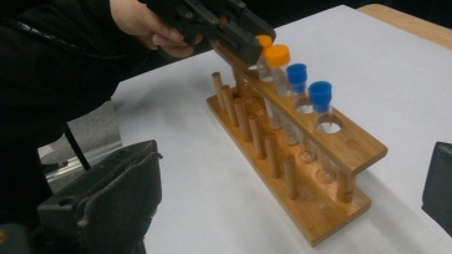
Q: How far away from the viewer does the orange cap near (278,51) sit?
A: Close to 23cm.
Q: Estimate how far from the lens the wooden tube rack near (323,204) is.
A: 25cm.
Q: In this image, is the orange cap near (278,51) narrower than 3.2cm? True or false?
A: True
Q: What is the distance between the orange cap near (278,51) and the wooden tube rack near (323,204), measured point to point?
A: Roughly 14cm in a straight line.
